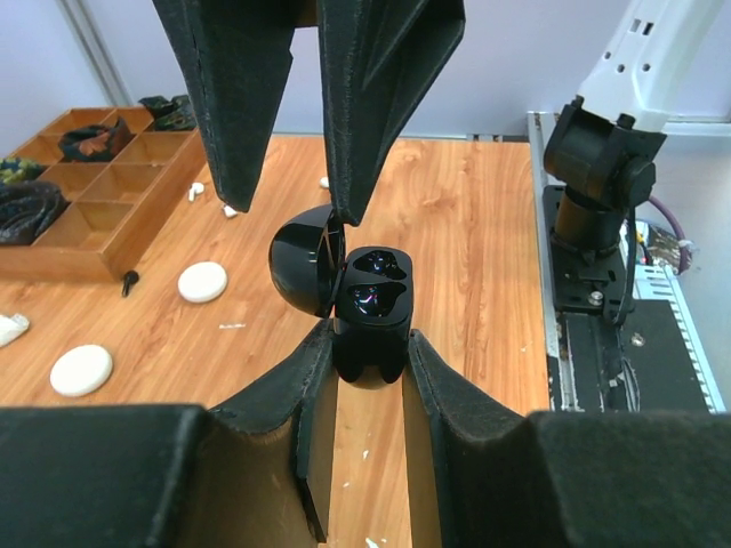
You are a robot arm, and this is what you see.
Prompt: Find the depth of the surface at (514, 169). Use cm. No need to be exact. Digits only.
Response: 59

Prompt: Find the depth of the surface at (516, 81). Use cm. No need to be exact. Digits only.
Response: 68

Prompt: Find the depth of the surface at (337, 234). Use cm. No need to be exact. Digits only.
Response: 13

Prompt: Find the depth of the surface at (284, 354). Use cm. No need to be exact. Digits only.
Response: 41

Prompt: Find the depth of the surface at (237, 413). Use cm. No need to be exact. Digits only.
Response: 7

